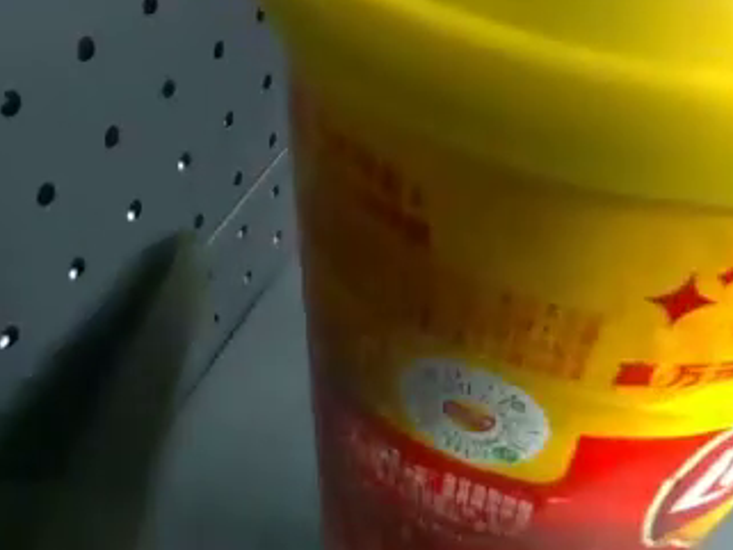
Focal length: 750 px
**In this picture, how far from the camera is the spot at pixel (58, 17)?**
~18.4 centimetres

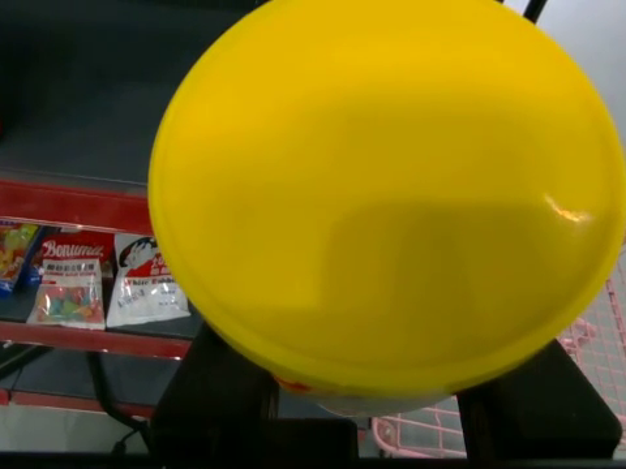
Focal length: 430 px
**In this picture, how far from the camera is the spot at pixel (86, 357)?**
~108.2 centimetres

